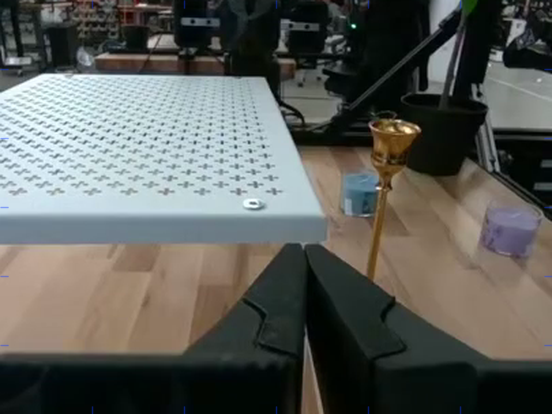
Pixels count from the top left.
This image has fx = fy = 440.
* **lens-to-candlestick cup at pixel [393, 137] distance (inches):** 11.1
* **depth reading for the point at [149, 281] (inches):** 15.3
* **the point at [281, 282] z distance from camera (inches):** 3.3
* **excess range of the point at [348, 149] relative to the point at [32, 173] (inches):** 23.1
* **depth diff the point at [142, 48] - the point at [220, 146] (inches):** 68.2
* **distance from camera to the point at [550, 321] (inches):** 13.9
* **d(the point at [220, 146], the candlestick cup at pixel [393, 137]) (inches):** 4.5
